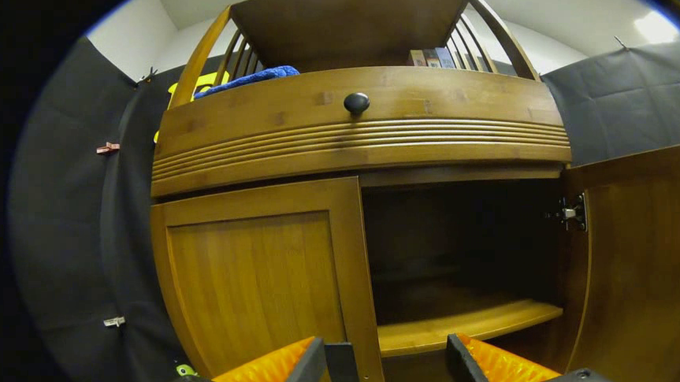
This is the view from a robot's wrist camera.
Estimate the camera's range to the shoe cabinet @ (x=358, y=131). Use a full sentence. Don't guess: give "absent" if it isn't shown.
Measured from the camera, the shoe cabinet @ (x=358, y=131) is 26.6 cm away.
How far off is the spot at (x=560, y=346) from whoever took this picture? Use a full sentence.
The spot at (x=560, y=346) lies at roughly 18.4 cm from the camera.
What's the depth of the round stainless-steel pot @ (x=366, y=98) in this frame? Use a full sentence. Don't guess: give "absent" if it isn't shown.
absent
